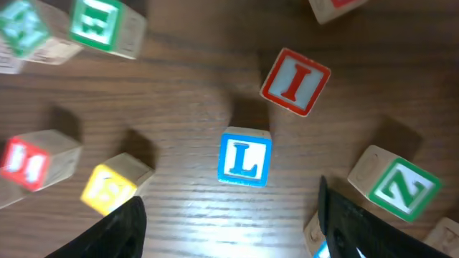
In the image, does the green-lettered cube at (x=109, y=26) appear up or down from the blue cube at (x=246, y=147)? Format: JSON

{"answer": "up"}

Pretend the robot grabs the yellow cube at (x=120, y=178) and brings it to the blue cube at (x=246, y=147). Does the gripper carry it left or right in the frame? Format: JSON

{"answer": "right"}

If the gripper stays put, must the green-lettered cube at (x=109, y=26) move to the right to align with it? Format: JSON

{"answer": true}

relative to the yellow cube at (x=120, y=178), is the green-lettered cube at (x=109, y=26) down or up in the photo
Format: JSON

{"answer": "up"}

